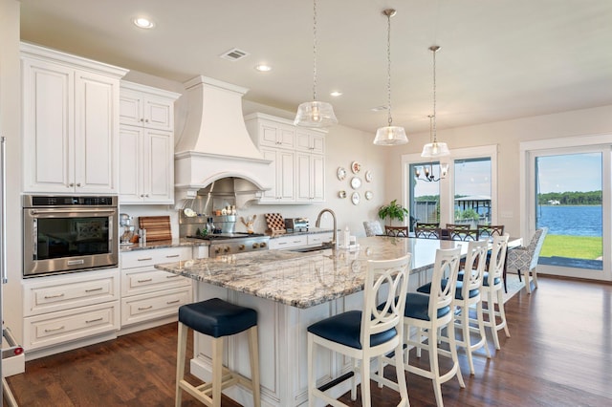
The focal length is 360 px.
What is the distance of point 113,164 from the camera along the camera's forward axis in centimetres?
355

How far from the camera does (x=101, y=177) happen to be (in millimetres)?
3469

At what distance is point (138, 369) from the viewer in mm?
2918

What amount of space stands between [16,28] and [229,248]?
281 cm

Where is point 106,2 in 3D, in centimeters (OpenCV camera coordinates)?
(-156, -158, 284)

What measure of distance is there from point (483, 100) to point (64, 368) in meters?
6.06

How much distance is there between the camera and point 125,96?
12.6 ft

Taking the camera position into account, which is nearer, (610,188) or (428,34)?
(428,34)

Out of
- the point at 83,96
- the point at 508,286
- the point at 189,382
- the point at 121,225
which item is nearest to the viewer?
the point at 189,382

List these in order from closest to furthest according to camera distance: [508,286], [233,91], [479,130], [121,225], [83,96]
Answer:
1. [83,96]
2. [121,225]
3. [233,91]
4. [508,286]
5. [479,130]

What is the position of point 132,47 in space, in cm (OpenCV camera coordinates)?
(-175, -158, 366)

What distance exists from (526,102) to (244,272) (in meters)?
5.43

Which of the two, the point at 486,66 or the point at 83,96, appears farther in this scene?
the point at 486,66

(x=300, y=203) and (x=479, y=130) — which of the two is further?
(x=479, y=130)

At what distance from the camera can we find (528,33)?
3396 mm

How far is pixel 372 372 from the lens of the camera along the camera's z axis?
9.07 ft

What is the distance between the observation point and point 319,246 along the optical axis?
578cm

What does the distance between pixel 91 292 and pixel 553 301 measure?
18.0 feet

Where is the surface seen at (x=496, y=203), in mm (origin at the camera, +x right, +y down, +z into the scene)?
(3656, 9, 6949)

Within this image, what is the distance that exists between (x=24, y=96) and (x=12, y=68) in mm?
239

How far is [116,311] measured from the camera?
139 inches

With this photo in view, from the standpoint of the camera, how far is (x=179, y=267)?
99.0 inches

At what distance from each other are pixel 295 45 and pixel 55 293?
3190 millimetres
